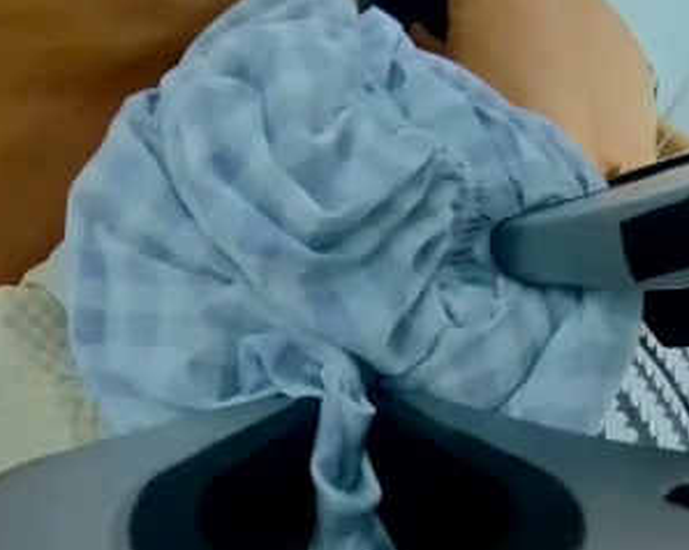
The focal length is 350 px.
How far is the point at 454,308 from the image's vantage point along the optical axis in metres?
0.122

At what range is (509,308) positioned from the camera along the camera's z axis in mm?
124

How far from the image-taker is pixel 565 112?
230 millimetres

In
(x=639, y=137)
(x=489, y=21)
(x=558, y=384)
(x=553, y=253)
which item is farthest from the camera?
(x=639, y=137)

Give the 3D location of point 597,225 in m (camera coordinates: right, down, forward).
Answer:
(0.072, -0.012, 0.088)

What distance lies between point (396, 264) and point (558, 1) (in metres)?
0.303

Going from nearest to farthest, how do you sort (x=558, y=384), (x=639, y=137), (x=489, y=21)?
1. (x=558, y=384)
2. (x=489, y=21)
3. (x=639, y=137)

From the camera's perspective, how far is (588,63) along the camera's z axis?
245 mm

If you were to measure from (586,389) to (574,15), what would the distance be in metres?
0.322

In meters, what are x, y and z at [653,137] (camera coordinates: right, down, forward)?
(0.403, -0.161, 0.346)

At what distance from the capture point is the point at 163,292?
0.365 feet

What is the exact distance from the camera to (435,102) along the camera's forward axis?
0.402 feet

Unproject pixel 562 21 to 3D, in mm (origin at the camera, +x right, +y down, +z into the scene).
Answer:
(192, -209, 224)

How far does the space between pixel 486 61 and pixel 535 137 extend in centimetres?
11.2

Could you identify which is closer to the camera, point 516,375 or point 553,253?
point 553,253

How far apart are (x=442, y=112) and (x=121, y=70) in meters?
0.152

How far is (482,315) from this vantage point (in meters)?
0.122

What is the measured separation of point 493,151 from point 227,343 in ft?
0.399

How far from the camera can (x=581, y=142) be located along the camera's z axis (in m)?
0.246

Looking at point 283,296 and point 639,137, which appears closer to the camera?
point 283,296

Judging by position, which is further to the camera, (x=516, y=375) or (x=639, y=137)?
(x=639, y=137)

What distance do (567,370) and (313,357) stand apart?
96mm

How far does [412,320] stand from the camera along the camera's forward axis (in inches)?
4.61
